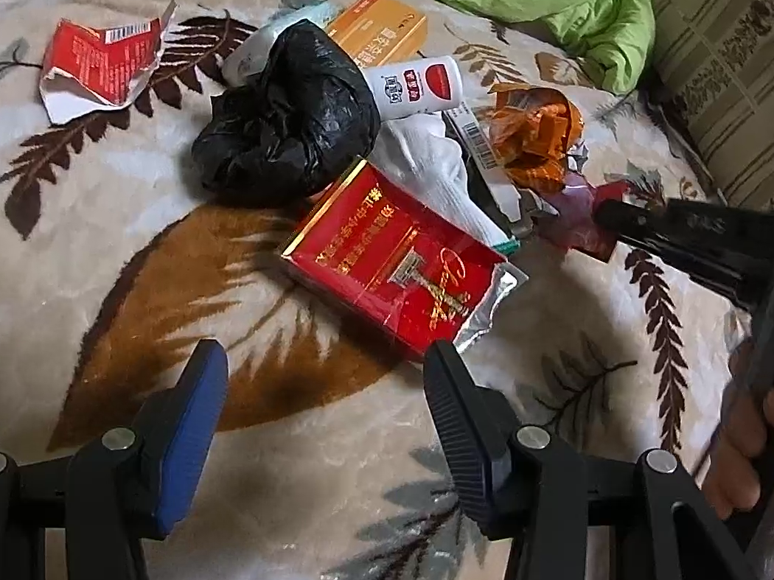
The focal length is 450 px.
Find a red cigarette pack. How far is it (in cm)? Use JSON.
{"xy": [391, 269], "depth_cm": 17.2}
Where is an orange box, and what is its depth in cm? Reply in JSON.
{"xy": [380, 26], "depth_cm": 26.5}
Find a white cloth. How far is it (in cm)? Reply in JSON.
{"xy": [436, 173], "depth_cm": 20.2}
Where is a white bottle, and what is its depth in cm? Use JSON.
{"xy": [421, 85], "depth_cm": 22.0}
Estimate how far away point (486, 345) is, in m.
0.200
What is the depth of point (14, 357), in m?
0.122
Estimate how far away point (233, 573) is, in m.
0.109
